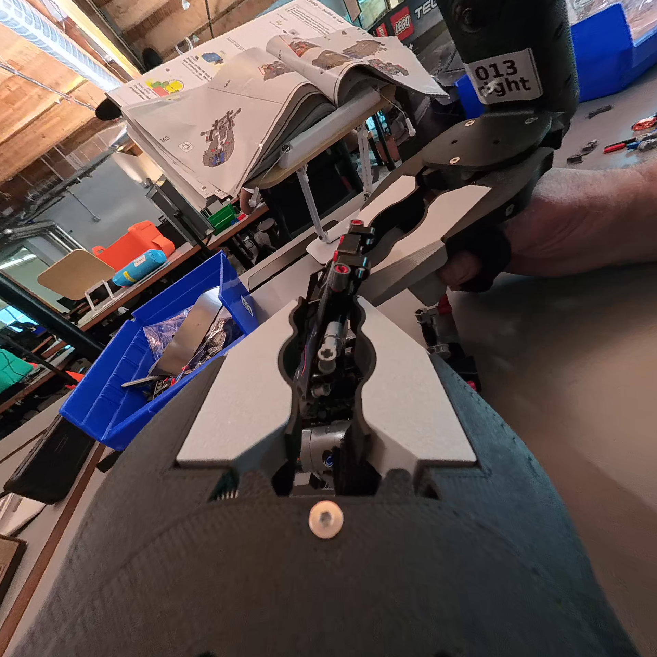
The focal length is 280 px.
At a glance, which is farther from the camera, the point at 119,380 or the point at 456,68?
the point at 456,68

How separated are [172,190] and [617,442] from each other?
1.610 meters

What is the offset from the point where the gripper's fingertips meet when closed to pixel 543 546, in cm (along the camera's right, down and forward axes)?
(3.8, 5.4, -10.3)

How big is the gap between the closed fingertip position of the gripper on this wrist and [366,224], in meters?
0.064

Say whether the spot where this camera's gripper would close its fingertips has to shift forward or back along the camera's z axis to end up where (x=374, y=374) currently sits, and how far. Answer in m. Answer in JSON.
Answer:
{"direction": "back", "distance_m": 0.066}

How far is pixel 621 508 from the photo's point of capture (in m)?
0.119

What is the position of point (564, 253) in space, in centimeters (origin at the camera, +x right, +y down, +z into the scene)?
(15.4, -4.9, 18.0)

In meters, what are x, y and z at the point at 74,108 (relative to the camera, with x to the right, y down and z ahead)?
(-4.324, -3.736, 4.692)

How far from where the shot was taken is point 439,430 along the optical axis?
0.069 metres

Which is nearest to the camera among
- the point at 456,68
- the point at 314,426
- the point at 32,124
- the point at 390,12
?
the point at 314,426

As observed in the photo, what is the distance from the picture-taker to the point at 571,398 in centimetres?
15.8

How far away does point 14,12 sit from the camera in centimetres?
210.9

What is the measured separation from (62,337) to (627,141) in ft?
3.935

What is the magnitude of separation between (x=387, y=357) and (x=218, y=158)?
0.415m

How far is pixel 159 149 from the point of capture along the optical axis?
0.383m

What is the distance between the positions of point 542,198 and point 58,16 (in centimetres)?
494.1

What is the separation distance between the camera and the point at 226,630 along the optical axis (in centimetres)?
3.8

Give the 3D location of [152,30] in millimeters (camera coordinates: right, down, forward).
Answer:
(-2963, -5007, 4639)

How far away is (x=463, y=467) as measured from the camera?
0.062m

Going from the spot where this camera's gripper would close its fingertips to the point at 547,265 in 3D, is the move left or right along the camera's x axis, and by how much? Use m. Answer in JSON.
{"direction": "right", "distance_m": 0.153}

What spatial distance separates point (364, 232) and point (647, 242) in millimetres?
183

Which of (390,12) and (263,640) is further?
(390,12)

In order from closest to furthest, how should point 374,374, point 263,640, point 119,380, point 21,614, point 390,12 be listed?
point 263,640 < point 374,374 < point 21,614 < point 119,380 < point 390,12

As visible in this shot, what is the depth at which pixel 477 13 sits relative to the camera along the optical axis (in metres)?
0.132

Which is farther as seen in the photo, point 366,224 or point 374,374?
point 366,224

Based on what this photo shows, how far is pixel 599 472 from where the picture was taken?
13.1 centimetres

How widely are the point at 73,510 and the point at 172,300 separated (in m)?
0.341
